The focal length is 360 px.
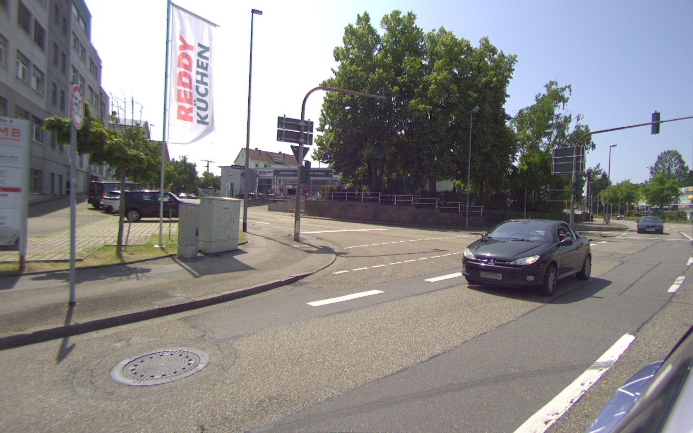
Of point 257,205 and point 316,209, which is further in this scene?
point 257,205

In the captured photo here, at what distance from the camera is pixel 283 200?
58.1 meters

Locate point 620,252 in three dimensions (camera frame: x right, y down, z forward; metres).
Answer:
(10.52, 1.45, 13.52)

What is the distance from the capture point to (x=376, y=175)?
3965 centimetres

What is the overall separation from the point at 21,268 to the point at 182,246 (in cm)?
316

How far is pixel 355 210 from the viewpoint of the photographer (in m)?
34.8

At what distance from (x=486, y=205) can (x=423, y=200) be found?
604 cm

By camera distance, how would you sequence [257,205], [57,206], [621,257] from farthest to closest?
[257,205]
[57,206]
[621,257]

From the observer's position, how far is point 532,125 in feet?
129

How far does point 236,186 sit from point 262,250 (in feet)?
203

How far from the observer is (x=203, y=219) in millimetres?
10287

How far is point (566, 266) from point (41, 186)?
3340 centimetres

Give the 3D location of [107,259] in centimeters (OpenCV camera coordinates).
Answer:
(-543, 105, 831)

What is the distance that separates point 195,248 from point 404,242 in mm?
8808

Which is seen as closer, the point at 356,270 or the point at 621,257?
the point at 356,270

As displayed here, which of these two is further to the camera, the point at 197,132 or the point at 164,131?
the point at 197,132

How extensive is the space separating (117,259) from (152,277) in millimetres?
2173

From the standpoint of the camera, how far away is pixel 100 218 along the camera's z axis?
20325mm

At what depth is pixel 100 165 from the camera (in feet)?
28.1

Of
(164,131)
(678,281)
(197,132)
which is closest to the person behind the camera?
(678,281)

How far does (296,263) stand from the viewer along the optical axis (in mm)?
9505

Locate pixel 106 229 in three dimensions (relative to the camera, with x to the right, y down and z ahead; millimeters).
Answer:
(-9564, 655, 14537)

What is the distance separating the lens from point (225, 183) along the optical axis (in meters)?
60.0
